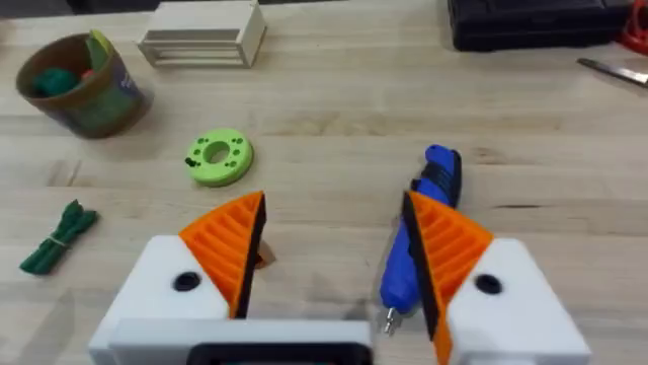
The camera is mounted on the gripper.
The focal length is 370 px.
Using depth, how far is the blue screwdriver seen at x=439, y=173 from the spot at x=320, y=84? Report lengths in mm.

247 millimetres

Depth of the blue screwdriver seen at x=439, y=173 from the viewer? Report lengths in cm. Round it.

43 centimetres

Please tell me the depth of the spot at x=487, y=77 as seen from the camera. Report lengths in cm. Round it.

54 centimetres

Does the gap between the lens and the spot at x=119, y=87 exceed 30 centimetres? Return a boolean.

True

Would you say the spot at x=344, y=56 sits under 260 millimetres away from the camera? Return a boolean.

False

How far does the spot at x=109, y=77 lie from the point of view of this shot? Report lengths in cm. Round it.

52 centimetres

